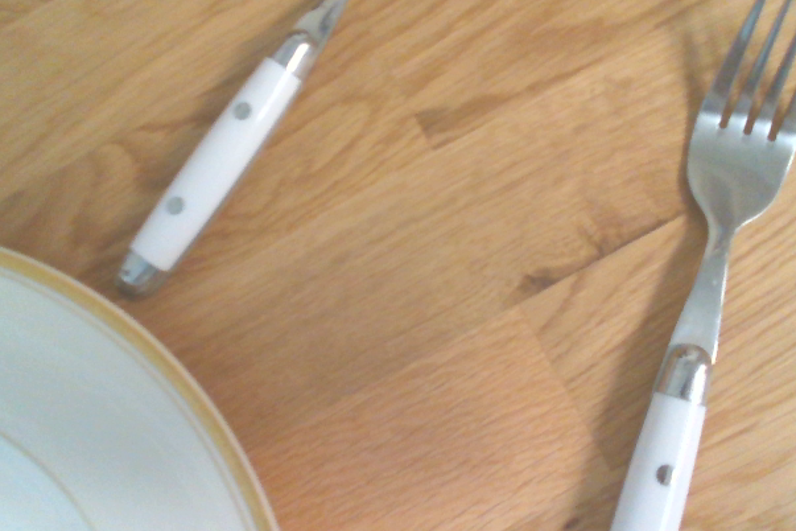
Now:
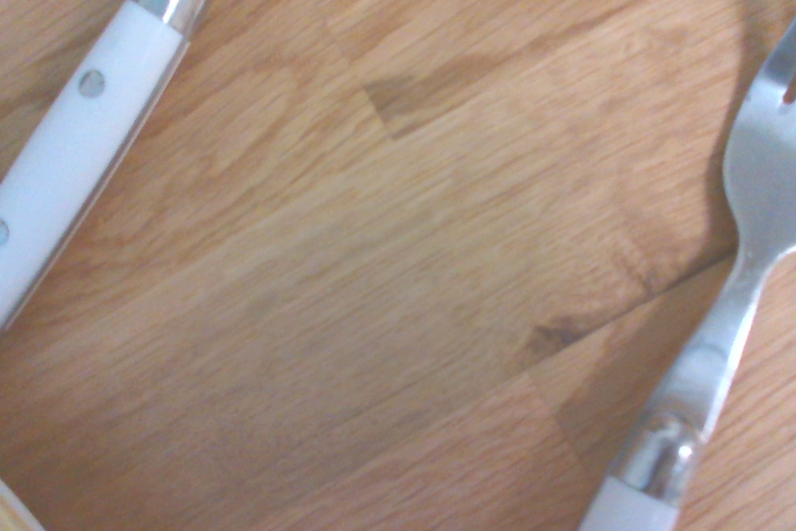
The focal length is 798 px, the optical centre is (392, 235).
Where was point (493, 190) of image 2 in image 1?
[498, 185]
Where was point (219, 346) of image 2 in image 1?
[312, 285]
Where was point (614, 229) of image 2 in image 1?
[580, 212]
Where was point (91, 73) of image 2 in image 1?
[242, 104]
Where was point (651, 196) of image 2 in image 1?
[606, 190]
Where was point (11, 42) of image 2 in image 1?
[180, 83]
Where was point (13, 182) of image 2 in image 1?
[188, 171]
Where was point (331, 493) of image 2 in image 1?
[385, 384]
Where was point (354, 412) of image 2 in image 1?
[401, 331]
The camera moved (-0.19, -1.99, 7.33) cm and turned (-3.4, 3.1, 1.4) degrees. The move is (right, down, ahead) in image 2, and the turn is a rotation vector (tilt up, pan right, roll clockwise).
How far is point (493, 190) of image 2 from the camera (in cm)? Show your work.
Same point in image 1: (498, 185)
Lens distortion: small
Corrected for the turn = (498, 185) rotated by (3.4, -3.1, -1.4) degrees = (453, 136)
Disparity in y = 136 - 190 = -54 px
Pixels from centre = 136 - 235 = -99 px
Depth = (focal length * move down - pixels from centre * move ahead) / disparity = (798 * (-1.99) - (-99) * 7.33) / (-54) = (-1588.02 - (-725.67)) / (-54) = -862.35 / (-54) = 16.0 cm
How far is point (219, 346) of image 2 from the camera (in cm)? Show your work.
Same point in image 1: (312, 285)
Lens distortion: small
Corrected for the turn = (312, 285) rotated by (3.4, -3.1, -1.4) degrees = (269, 240)
Disparity in y = 240 - 346 = -106 px
Pixels from centre = 240 - 235 = 5 px
Depth = (focal length * move down - pixels from centre * move ahead) / disparity = (798 * (-1.99) - 5 * 7.33) / (-106) = (-1588.02 - 36.65) / (-106) = -1624.67 / (-106) = 15.3 cm
